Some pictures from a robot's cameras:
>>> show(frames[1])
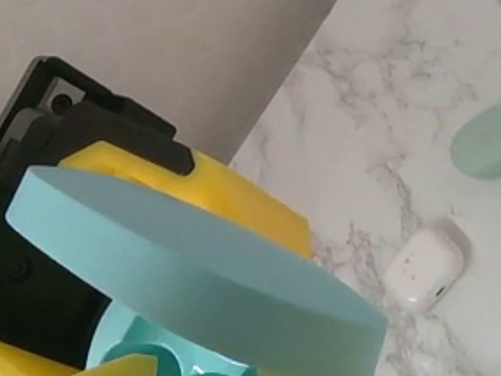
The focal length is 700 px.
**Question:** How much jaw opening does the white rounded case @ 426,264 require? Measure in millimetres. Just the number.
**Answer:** 39

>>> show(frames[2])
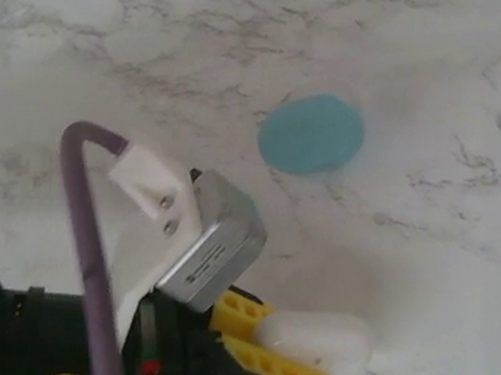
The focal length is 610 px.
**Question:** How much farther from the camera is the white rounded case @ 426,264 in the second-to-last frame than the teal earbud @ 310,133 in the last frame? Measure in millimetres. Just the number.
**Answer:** 130

